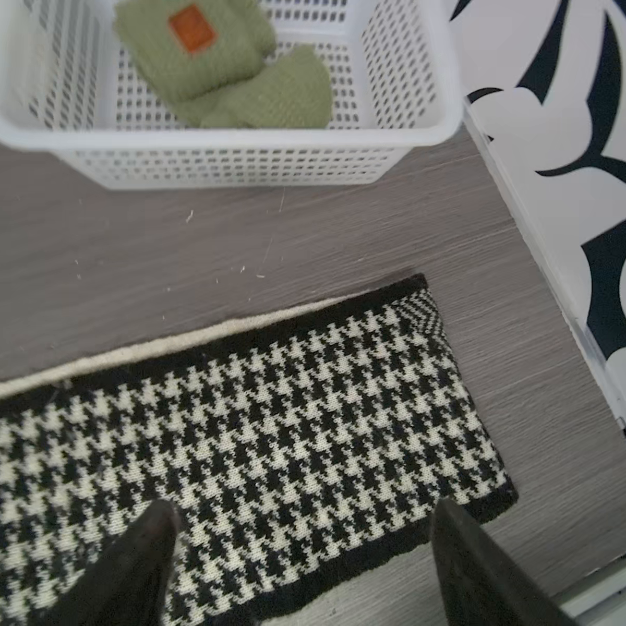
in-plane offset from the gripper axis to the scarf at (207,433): 9 cm to the left, 12 cm down
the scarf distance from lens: 29 cm
